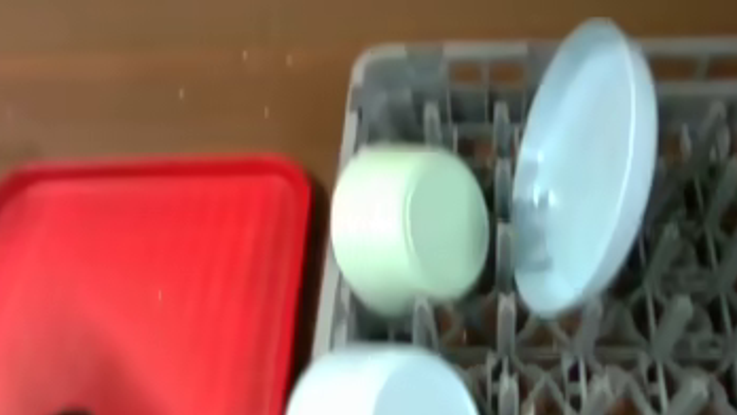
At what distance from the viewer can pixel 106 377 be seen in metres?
0.525

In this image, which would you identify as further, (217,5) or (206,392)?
(217,5)

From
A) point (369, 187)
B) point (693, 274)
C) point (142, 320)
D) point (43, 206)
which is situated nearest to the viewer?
point (369, 187)

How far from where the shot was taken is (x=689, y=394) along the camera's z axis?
423 mm

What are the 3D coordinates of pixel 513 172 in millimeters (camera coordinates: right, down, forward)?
(118, -28, 546)

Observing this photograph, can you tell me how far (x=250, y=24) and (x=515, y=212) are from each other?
342 mm

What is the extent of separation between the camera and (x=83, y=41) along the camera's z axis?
0.729 meters

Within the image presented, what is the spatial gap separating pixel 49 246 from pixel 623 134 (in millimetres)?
471

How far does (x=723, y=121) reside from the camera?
1.722 ft

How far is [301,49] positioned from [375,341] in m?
0.337

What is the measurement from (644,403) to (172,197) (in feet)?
1.355

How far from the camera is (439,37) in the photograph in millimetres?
682

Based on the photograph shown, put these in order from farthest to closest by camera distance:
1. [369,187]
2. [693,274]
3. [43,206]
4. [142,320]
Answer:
[43,206] > [142,320] > [693,274] > [369,187]

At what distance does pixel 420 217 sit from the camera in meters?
0.422

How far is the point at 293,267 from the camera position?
54.7cm

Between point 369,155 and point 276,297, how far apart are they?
154 millimetres

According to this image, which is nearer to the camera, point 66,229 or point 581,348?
point 581,348

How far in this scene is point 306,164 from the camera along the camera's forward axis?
0.615 metres

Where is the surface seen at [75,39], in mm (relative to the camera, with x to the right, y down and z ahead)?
(-297, -173, 727)

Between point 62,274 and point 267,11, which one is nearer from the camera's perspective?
point 62,274

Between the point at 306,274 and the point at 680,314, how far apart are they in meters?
0.278

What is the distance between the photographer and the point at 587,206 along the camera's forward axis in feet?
1.387

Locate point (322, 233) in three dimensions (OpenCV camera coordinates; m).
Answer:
(-0.035, 0.021, 0.569)
